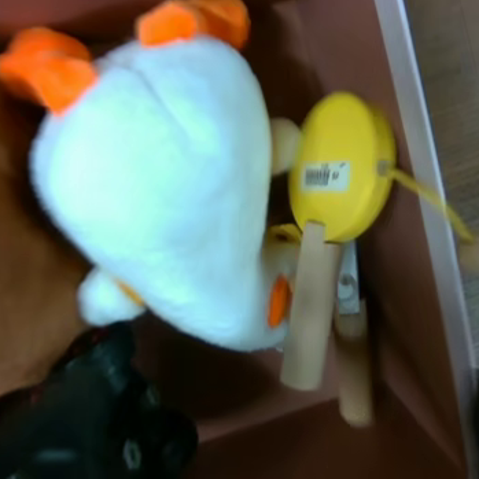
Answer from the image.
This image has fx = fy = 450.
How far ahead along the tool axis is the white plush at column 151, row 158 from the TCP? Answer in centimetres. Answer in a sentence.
The approach-axis offset between the TCP and the white plush at column 151, row 158 is 4.6 centimetres.
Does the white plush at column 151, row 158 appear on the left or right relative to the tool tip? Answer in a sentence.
Relative to the gripper, the white plush at column 151, row 158 is on the left.
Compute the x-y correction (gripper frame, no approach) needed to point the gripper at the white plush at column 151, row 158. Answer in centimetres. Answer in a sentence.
The alignment correction needed for the white plush at column 151, row 158 in the end effector's frame is 3.5 centimetres to the left and 3.7 centimetres up.
